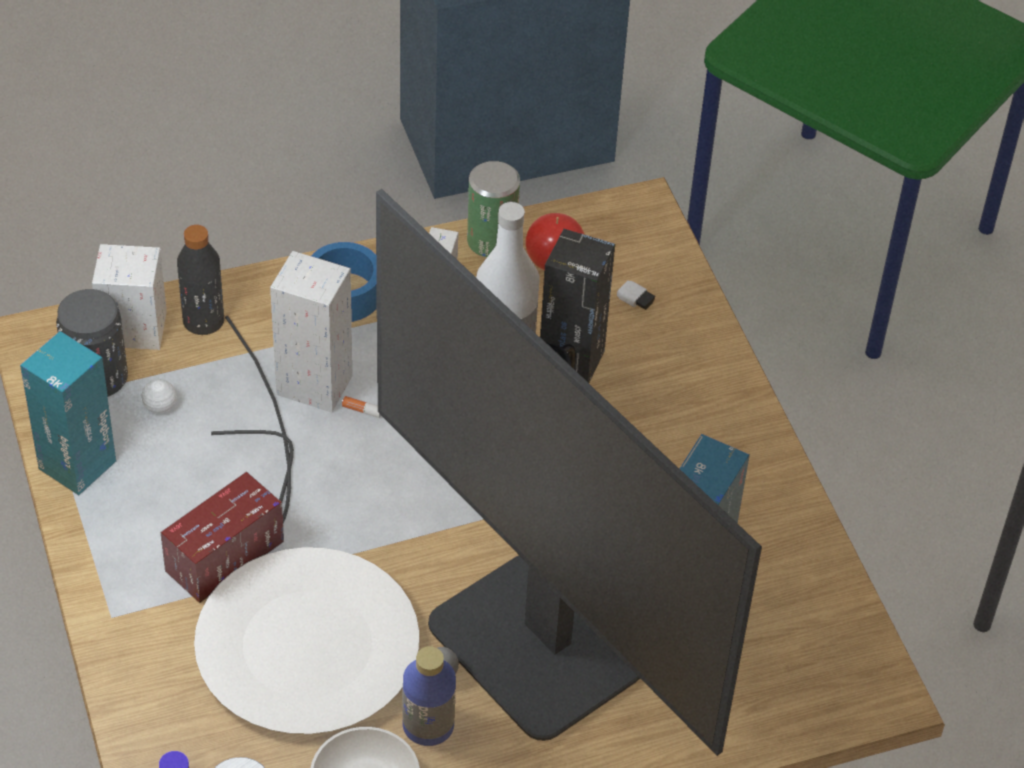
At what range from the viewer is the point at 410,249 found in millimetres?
2603

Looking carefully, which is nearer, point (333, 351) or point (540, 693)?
point (540, 693)

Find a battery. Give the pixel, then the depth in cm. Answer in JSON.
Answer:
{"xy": [360, 406], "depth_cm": 305.9}

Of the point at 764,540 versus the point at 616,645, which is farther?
the point at 764,540

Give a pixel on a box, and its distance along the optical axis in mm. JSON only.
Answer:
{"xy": [312, 331], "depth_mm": 2961}

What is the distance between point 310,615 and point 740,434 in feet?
1.96

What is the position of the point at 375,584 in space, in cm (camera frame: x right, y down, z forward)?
(-16.0, 23.5, 288.4)

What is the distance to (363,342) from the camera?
3144 millimetres

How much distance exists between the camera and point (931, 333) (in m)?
4.24

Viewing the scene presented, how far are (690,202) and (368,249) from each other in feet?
3.88

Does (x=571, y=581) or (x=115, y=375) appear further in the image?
(x=115, y=375)

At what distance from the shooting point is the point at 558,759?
9.041 feet

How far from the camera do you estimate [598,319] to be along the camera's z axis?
3040 mm

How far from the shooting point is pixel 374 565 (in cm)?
289.8

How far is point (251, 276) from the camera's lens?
3.21 meters

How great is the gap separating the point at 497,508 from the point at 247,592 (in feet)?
1.11

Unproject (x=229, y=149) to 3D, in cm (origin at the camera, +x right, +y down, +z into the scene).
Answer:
(-51.3, -42.6, 446.6)

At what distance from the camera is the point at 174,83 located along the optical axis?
457.3cm

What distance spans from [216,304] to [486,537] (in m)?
0.47
